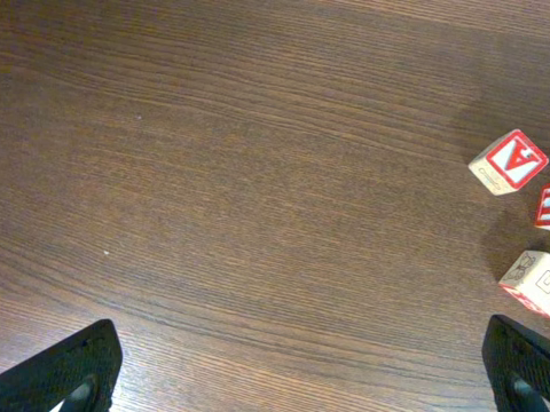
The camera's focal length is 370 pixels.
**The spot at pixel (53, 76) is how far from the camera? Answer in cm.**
31.6 centimetres

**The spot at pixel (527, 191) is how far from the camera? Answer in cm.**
25.1 centimetres

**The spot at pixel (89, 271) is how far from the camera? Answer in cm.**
29.7 centimetres

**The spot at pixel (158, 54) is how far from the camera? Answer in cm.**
30.3 centimetres

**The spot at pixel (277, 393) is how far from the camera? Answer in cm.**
26.7 centimetres

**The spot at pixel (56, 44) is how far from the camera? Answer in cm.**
31.8 centimetres

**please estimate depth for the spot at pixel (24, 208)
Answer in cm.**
31.0 centimetres

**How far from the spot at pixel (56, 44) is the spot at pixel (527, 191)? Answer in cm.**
38.5 centimetres

